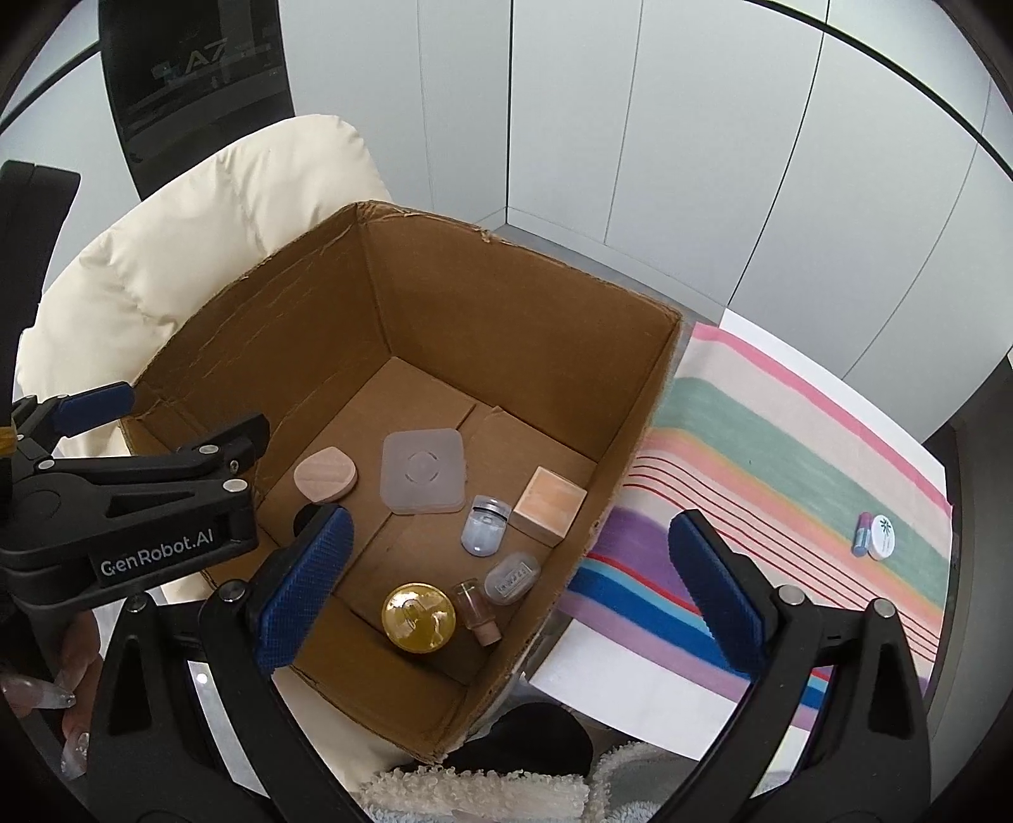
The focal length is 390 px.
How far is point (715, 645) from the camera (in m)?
0.257
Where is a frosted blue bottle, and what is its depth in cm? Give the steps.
Pixel: (485, 524)
Edges: (466, 521), (504, 534)
Size in pixels = sqrt((504 - 466)^2 + (534 - 521)^2) = 40 px
Real size ≈ 3.7 cm
Distance = focal length * real size / size in pixels = 390 * 3.7 / 40 = 36.1 cm
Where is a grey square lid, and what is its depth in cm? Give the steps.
Pixel: (423, 470)
Edges: (380, 474), (466, 469)
Size in pixels = sqrt((466 - 380)^2 + (474 - 469)^2) = 86 px
Real size ≈ 8.3 cm
Distance = focal length * real size / size in pixels = 390 * 8.3 / 86 = 37.6 cm
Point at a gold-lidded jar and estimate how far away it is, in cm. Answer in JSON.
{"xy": [418, 618], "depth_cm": 25.5}
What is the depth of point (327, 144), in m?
0.357
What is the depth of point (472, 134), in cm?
103.1
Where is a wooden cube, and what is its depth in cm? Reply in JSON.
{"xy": [548, 505], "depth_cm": 33.1}
